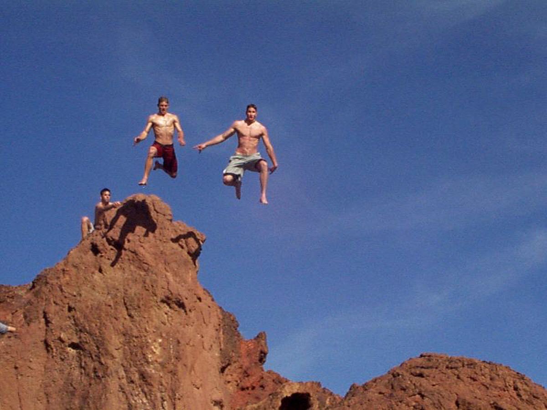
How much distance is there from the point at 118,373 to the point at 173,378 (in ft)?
4.37

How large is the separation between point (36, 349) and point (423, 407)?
9.87m

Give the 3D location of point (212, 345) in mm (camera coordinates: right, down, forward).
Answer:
(-1618, 3740, 23406)

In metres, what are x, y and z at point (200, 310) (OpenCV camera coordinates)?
(-1.95, 2.82, 23.52)

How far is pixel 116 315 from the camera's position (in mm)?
22125

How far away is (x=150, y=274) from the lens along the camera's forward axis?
900 inches

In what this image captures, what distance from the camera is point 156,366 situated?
21.4 metres

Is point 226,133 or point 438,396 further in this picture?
point 226,133

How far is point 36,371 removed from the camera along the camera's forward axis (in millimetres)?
21766

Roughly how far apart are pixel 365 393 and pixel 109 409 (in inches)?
240

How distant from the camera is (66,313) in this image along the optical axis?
73.5 feet

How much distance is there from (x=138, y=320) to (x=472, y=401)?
27.9 ft

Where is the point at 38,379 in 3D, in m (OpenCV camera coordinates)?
(-5.80, 4.30, 21.67)

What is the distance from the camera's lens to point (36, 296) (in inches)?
909

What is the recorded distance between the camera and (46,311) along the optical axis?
2258 centimetres

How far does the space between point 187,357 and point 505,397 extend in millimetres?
7808

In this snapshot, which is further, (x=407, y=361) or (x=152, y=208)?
(x=152, y=208)

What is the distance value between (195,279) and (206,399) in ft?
12.1

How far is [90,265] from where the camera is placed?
23.0 metres

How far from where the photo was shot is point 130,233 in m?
23.6

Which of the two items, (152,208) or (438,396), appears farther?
(152,208)
